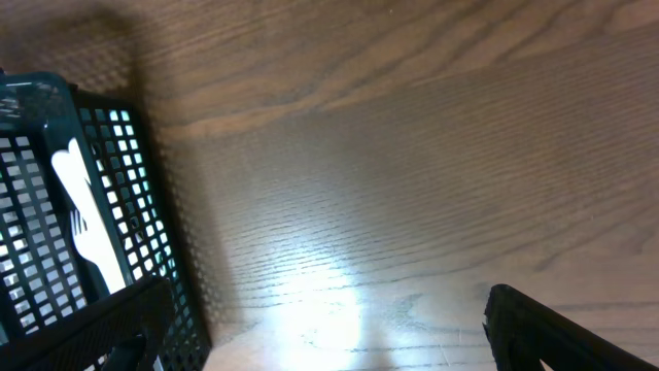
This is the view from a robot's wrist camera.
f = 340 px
1. How far are the tips of the gripper jaws from the fork at x=95, y=248 in meters? Leave out the unit.
0.321
2. How far do I need to slide sideways to line up with the basket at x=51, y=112 in meters?
left 0.241
3. What's the approach distance from the fingertips to the basket in meters? Leave out the unit.
0.215
4. My hand camera: how far up or down to the basket from my aim in meters?
up 0.008
